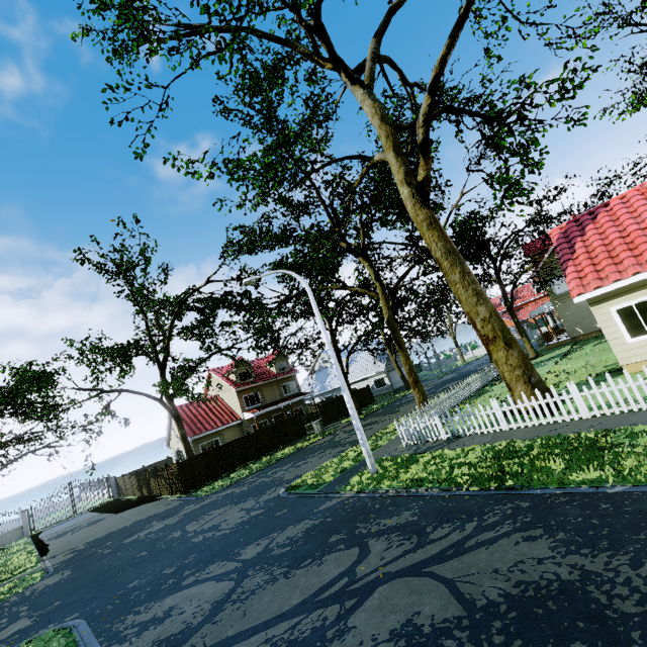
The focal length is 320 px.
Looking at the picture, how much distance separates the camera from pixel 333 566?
6.69 metres

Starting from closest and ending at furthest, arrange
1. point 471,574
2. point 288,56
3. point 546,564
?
point 546,564
point 471,574
point 288,56

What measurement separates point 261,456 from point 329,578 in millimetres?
21758

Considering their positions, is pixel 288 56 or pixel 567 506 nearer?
pixel 567 506

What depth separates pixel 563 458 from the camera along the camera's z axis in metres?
7.54

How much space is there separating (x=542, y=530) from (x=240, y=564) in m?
7.06

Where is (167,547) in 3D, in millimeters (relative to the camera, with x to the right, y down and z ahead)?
(-5779, 8285, 11969)

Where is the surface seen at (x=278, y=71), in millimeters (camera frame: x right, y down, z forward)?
(-2431, -13632, 17484)

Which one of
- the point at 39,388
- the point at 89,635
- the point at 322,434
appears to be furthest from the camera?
the point at 322,434

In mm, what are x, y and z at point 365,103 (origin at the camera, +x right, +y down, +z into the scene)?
(1935, -10142, 14922)

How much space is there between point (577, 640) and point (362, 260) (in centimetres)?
2125

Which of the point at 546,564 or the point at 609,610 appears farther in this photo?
the point at 546,564

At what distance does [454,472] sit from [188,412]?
92.9 feet

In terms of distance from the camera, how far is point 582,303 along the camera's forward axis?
2642 cm

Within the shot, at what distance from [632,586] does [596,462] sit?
3611mm

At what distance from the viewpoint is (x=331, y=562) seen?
6871mm

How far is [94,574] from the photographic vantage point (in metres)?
11.9

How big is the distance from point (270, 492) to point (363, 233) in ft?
55.6

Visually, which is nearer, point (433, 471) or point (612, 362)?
point (433, 471)

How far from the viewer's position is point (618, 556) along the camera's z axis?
441cm

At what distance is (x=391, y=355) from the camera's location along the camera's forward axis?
129 ft

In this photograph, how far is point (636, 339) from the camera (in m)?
11.7

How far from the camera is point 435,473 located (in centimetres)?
955
